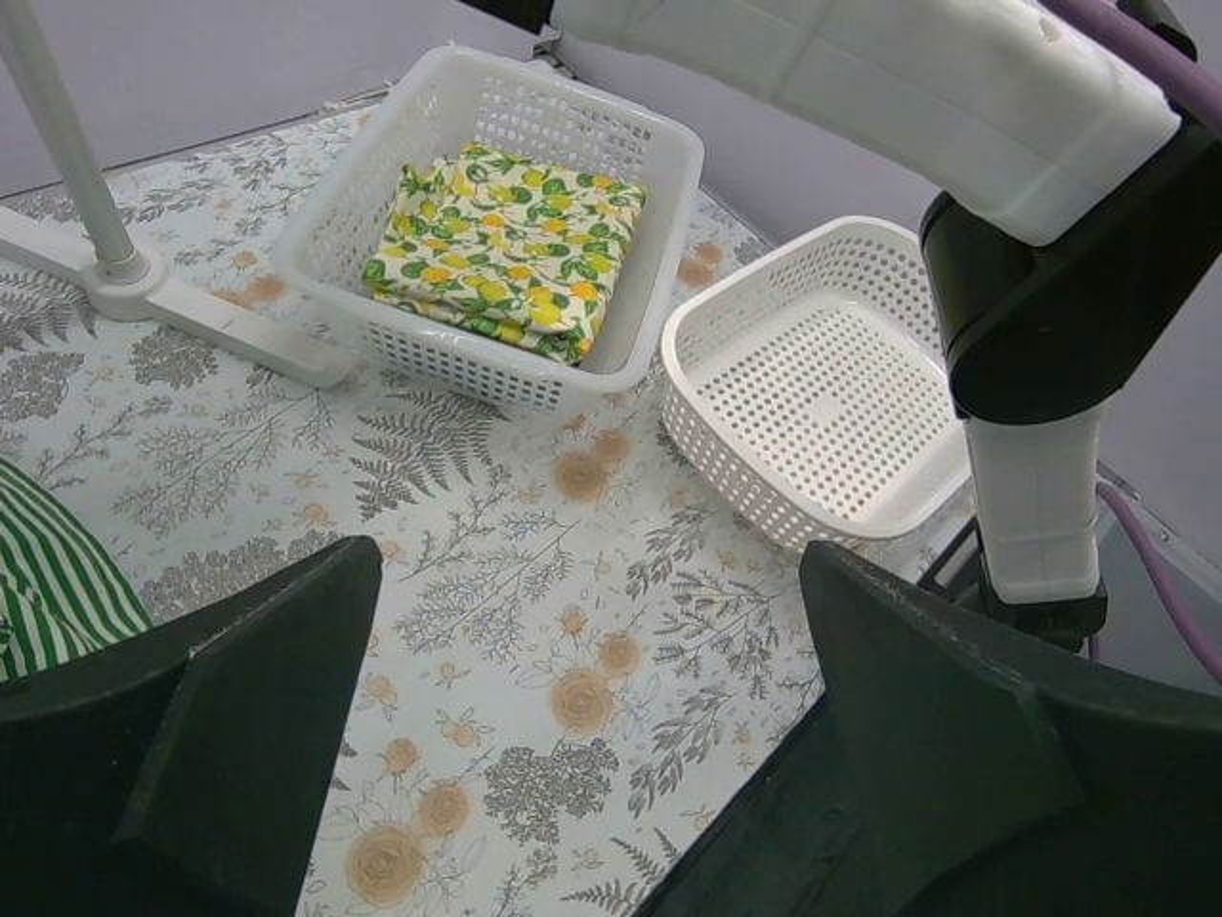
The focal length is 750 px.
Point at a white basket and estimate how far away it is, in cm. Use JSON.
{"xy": [461, 96], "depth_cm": 69.2}
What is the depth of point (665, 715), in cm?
49.2
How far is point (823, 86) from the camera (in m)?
0.223
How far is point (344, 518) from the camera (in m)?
0.515
